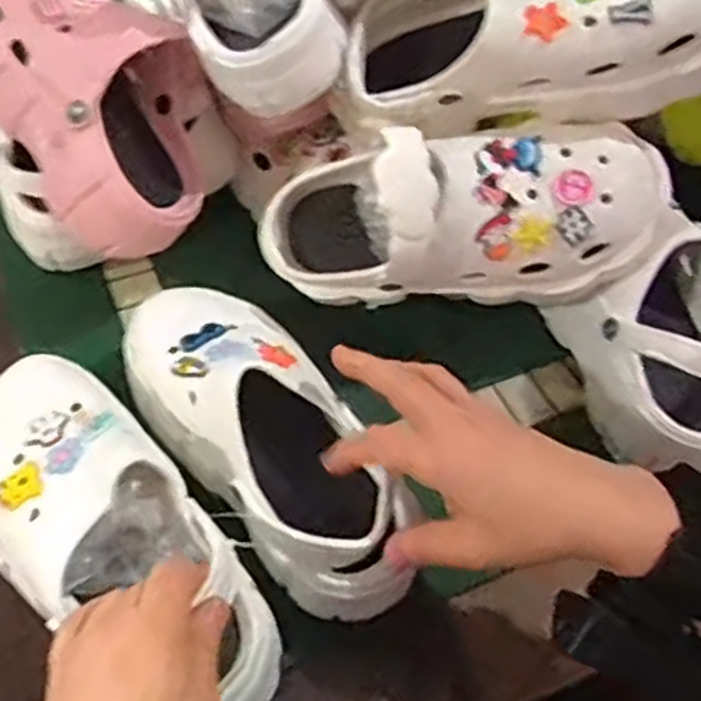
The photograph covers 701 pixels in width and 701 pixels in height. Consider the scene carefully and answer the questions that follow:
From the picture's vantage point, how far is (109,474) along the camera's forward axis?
0.46 m

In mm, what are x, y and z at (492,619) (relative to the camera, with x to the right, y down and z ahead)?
(84, 162, 553)

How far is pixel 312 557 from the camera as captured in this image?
0.48m

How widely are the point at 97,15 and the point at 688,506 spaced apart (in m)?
0.47

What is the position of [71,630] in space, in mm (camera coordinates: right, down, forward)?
(-130, 126, 391)

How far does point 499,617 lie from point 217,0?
435 mm

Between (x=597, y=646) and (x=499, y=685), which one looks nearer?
(x=597, y=646)

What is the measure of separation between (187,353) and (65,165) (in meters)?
0.16

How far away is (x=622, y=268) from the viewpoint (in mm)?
576

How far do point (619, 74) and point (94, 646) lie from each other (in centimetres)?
43.1

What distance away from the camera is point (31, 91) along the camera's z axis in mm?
539

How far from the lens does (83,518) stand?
0.45 metres

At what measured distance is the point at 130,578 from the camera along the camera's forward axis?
475 mm

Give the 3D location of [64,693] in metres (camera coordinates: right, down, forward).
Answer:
(-0.125, 0.145, 0.369)

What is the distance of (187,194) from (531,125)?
246 mm

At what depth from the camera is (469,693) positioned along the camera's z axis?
0.54 metres

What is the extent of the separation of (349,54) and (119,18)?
0.16 metres

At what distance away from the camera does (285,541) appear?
479mm

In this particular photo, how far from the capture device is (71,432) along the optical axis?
49.6 centimetres
